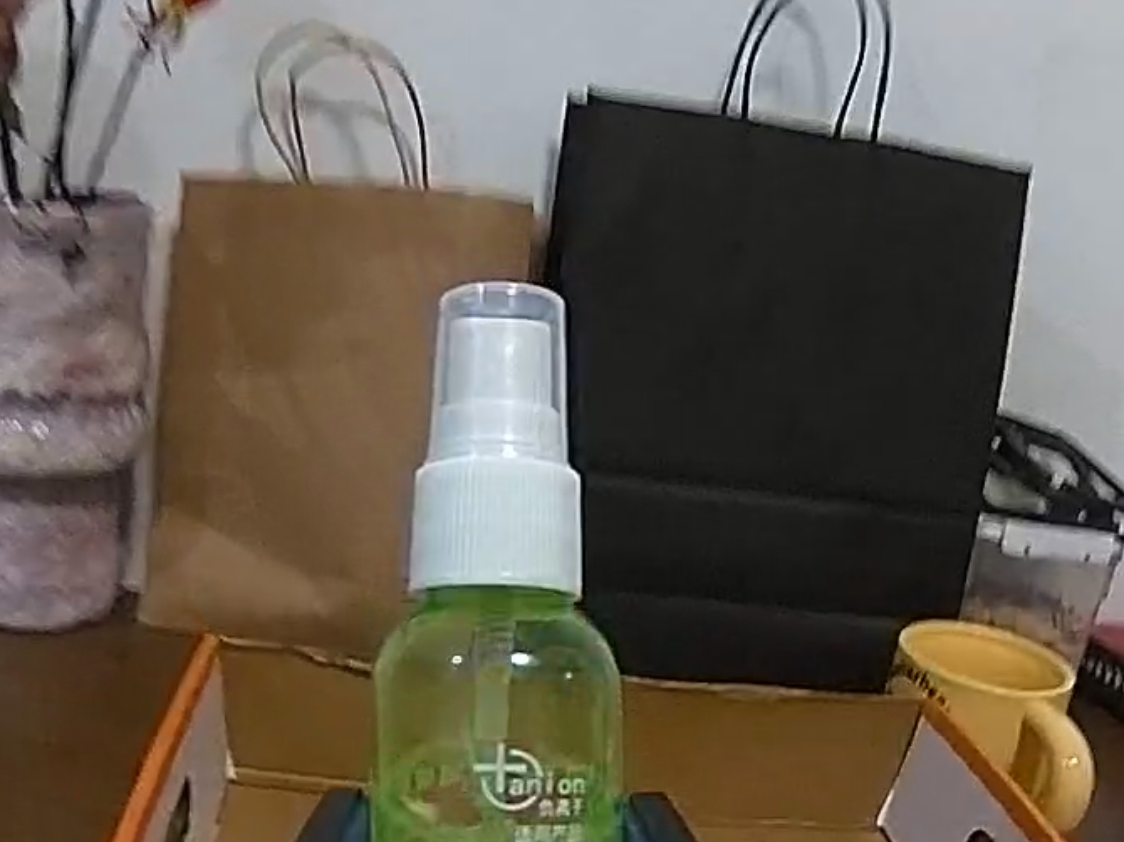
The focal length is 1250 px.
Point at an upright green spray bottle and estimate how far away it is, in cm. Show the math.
Location: (500, 839)
Endpoints: (376, 725), (623, 725)
Span in the image = 623 − 376 = 247 px
Physical span ≈ 2.9 cm
Distance = focal length × physical span / span in the image = 1250 × 2.9 / 247 = 14.7 cm
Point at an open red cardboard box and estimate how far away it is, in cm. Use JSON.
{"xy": [765, 748], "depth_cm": 55.4}
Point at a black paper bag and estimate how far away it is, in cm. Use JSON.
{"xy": [785, 386], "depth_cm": 65.7}
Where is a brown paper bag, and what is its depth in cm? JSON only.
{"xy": [324, 403], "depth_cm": 69.7}
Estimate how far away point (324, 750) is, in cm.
53.9
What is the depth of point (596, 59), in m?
0.71
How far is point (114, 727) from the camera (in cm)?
58.6
